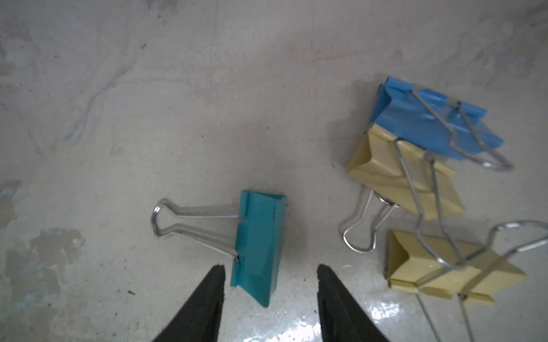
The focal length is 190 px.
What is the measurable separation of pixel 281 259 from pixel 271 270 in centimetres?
1.7

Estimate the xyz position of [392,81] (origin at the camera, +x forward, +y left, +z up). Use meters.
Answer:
(0.102, -0.065, 0.044)

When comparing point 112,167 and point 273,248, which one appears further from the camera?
point 112,167

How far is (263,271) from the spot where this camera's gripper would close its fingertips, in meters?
0.007

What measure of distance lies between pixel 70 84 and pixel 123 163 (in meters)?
0.061

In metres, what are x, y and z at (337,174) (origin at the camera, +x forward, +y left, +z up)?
(0.112, -0.039, -0.003)

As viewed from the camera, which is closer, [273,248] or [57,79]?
[273,248]

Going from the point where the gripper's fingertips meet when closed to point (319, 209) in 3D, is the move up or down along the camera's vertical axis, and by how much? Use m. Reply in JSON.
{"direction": "up", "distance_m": 0.029}

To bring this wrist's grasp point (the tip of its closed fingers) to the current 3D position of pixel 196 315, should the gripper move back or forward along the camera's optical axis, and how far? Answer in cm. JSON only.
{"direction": "back", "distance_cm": 3.1}

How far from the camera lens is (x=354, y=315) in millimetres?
65

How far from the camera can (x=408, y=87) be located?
10.1cm

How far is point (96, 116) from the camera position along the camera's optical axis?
125 millimetres

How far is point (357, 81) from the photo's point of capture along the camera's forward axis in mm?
112

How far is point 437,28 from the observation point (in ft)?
0.355

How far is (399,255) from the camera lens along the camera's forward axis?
101mm

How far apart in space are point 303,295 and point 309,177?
66 millimetres

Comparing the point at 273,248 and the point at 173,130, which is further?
the point at 173,130

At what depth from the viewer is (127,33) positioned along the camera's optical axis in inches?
4.86

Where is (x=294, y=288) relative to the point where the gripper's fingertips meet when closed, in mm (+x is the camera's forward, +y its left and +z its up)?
(19, -14, -15)

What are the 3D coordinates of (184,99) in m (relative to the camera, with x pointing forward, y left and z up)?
(0.120, 0.054, 0.041)

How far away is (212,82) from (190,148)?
0.041 meters

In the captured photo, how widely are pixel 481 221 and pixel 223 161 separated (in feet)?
0.488

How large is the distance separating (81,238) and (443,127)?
0.709 feet

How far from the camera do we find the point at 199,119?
0.391 feet

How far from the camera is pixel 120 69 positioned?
124mm
